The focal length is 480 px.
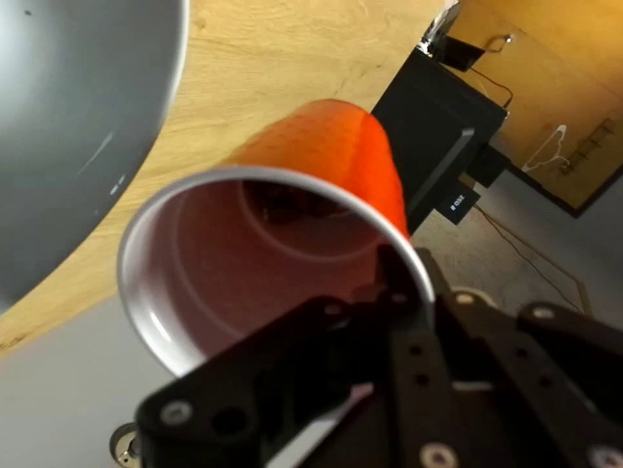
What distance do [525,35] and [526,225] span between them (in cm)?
132.9

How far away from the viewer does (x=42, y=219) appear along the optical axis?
0.190 m

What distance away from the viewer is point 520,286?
2.863m

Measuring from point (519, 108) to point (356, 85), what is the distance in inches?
129.64

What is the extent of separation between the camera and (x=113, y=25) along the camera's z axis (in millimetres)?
160

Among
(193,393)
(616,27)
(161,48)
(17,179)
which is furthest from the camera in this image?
(616,27)

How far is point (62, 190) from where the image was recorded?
19.1cm

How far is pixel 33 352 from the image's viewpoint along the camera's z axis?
0.367 metres

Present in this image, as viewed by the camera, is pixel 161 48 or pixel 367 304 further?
pixel 161 48

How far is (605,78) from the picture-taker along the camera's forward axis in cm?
333.1

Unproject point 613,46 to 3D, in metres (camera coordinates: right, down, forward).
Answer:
(2.049, -1.272, 3.253)

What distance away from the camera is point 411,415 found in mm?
77

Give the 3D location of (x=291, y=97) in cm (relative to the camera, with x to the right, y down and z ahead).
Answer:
(-2.0, -14.0, 48.9)

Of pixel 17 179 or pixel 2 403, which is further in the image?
pixel 2 403

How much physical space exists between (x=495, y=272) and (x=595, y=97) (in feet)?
5.272

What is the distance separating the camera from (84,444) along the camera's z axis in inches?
14.08

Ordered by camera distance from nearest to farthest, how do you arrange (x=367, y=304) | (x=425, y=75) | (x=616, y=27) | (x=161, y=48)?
(x=367, y=304)
(x=161, y=48)
(x=425, y=75)
(x=616, y=27)

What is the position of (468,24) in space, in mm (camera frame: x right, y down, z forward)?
(1119, -1498, 3420)

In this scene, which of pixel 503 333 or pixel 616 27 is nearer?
pixel 503 333

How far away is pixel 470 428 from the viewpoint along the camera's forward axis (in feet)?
0.276

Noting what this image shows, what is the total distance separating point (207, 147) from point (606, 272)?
3890 mm

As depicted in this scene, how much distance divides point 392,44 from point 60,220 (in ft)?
2.010

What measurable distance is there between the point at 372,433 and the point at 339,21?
44.9 centimetres
